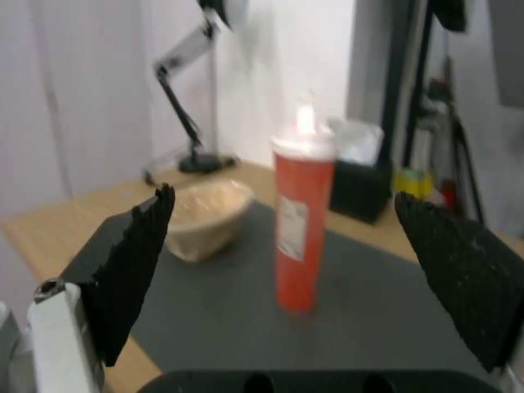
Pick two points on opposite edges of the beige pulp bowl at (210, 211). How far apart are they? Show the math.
Physical span ≈ 15.4 cm
Edge pixels: (199, 261), (218, 181)
Span in pixels = √((218 − 199)² + (261 − 181)²) = 82 px
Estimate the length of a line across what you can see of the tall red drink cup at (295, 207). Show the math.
Physical span ≈ 6.4 cm
Edge pixels: (276, 208), (327, 207)
Span in pixels = √((327 − 276)² + (208 − 207)²) = 51 px
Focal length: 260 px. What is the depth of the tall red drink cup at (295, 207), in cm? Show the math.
Depth = focal length × physical span / span in pixels = 260 × 6.4 / 51 = 32.6 cm
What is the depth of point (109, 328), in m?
0.071
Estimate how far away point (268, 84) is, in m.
0.896
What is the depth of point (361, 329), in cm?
35.0
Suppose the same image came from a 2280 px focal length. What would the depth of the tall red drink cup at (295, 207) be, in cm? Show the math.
Depth = focal length × physical span / span in pixels = 2280 × 6.4 / 51 = 286.1 cm
